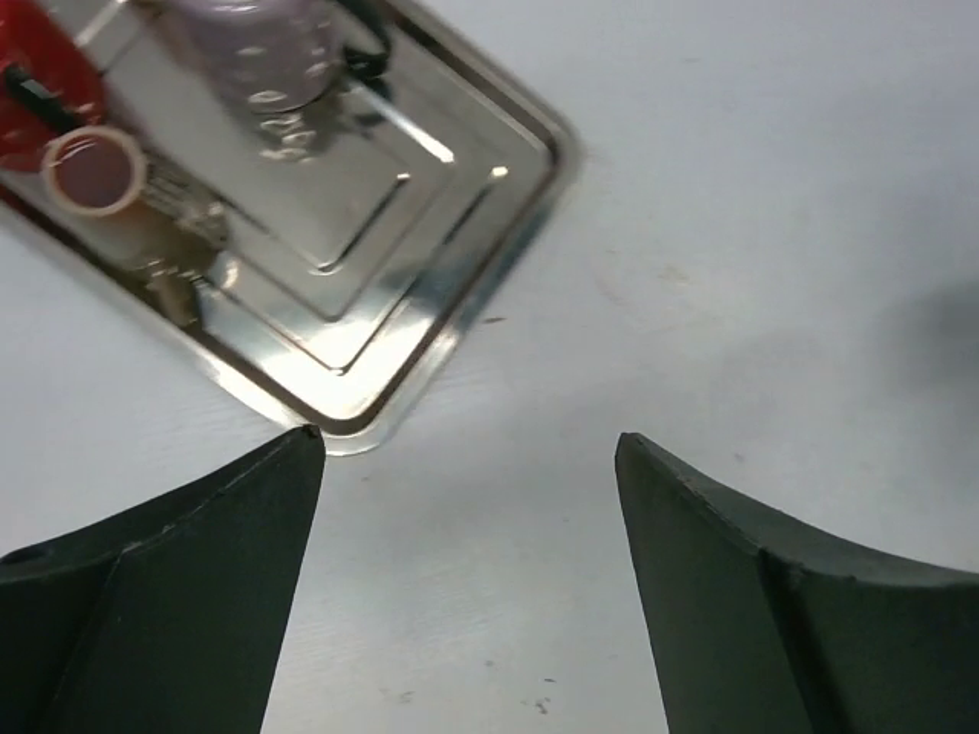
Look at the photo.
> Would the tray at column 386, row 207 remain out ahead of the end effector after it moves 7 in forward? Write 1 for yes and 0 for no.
1
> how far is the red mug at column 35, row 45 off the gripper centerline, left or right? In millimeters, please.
Left: 222 mm.
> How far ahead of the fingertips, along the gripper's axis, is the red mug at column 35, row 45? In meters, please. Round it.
About 0.23 m.
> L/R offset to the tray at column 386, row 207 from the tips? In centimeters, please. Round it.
Left: 6 cm.
